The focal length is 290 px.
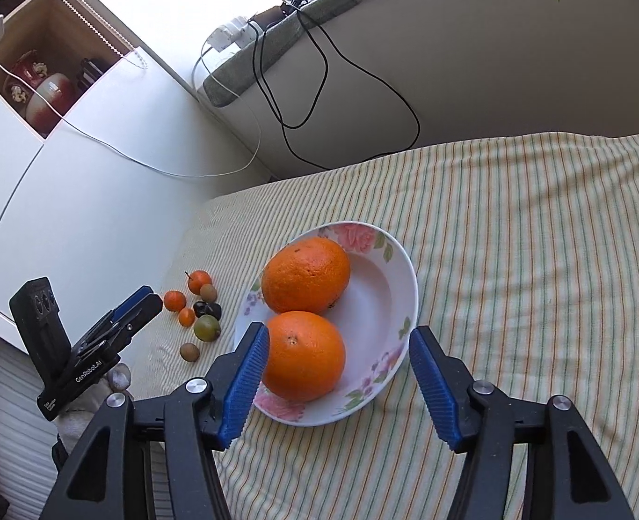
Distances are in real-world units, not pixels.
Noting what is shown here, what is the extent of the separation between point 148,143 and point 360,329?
1.855 ft

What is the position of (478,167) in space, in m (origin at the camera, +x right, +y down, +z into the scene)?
(0.148, -0.087, 0.231)

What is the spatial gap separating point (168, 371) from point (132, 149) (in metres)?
0.43

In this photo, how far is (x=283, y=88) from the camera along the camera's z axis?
1.528 ft

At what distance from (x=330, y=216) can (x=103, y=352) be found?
26.6 centimetres

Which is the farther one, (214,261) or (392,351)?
(214,261)

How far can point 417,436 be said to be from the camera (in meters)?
0.16

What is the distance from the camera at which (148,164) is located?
0.50 m

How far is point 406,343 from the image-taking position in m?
0.16

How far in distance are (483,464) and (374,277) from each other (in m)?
0.19

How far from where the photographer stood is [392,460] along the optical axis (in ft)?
0.51

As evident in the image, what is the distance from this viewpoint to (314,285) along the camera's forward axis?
0.20 meters

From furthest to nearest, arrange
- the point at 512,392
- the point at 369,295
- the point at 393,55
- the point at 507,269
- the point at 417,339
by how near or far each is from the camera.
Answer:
the point at 393,55 → the point at 369,295 → the point at 507,269 → the point at 512,392 → the point at 417,339

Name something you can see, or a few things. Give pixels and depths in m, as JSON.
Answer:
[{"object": "plate", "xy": [401, 289], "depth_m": 0.198}]

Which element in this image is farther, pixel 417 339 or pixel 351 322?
pixel 351 322

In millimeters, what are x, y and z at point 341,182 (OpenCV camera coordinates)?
(26, -95, 342)

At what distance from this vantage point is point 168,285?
1.677ft

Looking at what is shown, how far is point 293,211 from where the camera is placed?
14.56 inches
